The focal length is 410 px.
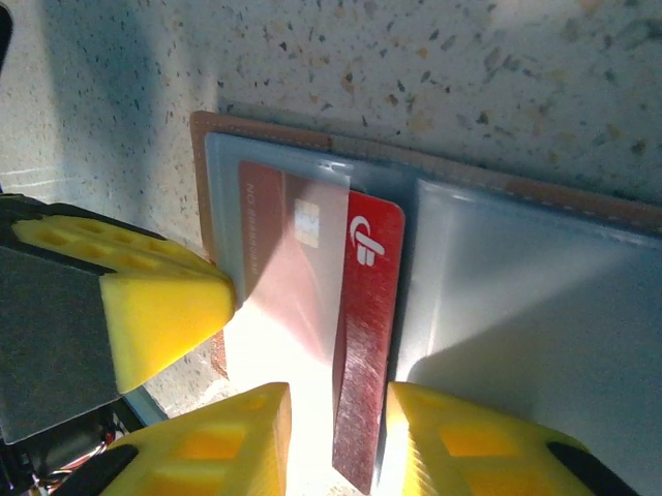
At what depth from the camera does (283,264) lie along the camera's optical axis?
11.5 centimetres

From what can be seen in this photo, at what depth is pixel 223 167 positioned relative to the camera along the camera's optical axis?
122 mm

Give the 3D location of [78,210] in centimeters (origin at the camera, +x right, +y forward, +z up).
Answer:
(-9.1, 14.3, 1.5)

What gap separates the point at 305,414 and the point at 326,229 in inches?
2.65

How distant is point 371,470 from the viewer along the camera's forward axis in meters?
0.12

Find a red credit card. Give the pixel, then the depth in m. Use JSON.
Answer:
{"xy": [374, 310], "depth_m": 0.096}

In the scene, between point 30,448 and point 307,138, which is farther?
point 30,448

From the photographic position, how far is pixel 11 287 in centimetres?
10.0

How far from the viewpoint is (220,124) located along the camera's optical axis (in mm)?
128

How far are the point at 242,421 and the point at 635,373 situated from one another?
0.214 ft

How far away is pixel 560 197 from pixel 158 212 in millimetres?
163

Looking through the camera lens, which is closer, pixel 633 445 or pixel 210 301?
pixel 633 445

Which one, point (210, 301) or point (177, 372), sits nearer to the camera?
point (210, 301)

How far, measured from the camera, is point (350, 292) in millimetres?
100

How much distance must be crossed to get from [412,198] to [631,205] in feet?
0.12

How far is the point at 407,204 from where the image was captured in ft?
0.27

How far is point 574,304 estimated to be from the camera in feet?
0.22

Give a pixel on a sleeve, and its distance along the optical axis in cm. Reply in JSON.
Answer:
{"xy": [299, 300], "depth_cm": 11.5}

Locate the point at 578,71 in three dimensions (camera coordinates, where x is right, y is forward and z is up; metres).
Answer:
(0.038, 0.062, 0.028)
